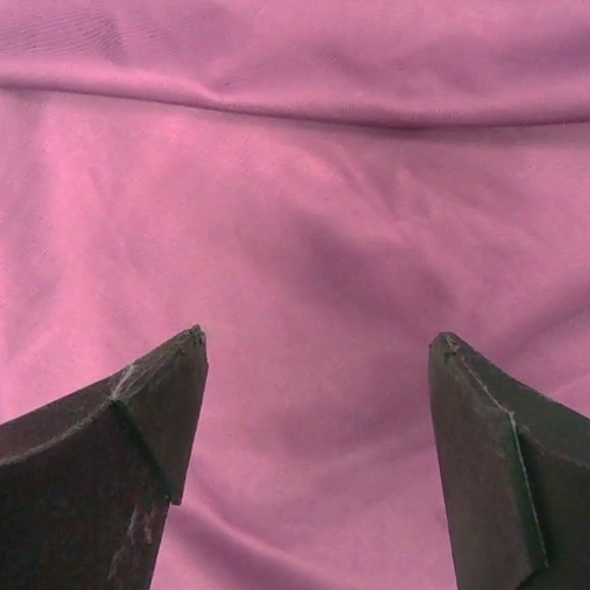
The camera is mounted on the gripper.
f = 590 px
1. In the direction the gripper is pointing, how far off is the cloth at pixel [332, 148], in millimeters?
75 millimeters ahead.
